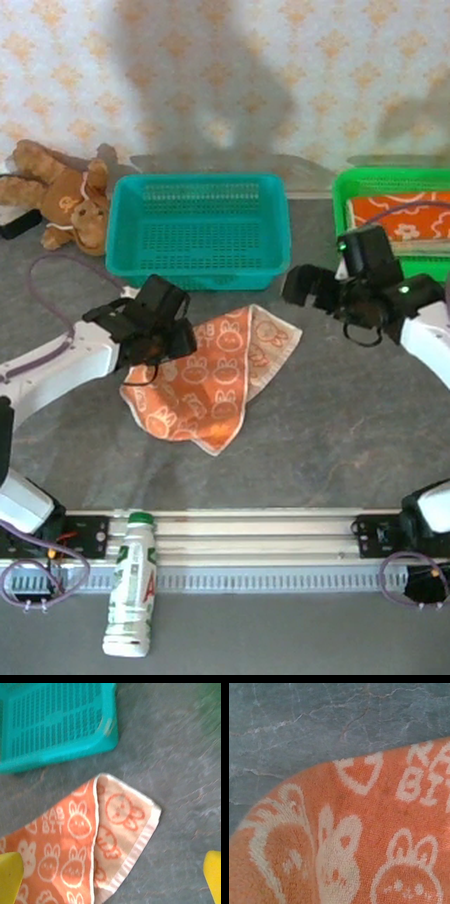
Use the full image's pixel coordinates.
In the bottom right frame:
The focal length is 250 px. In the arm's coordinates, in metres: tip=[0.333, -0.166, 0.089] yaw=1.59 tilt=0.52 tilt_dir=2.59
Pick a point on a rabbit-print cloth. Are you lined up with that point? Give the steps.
Rabbit-print cloth: pixel (385, 834)
Going straight down, the gripper lands at: (348, 849)
Error right in the image ~ 0.025 m
Error up in the image ~ 0.008 m
Image right, in the arm's axes = (cos(yaw), sin(yaw)) = (cos(1.59), sin(1.59)) = (-0.019, 1.000)
Image up, in the arm's axes = (-sin(yaw), cos(yaw)) = (-1.000, -0.019)
Move = error right * image right + error up * image up = 0.025 * (-0.019, 1.000) + 0.008 * (-1.000, -0.019) = (-0.008, 0.025) m
New position = tip + move = (0.333, -0.166) + (-0.008, 0.025) = (0.325, -0.141) m
Distance to move = sqrt((-0.008)**2 + 0.025**2) = 0.026 m
Lined up (within 0.02 m)? 0.026 >= 0.02, so no
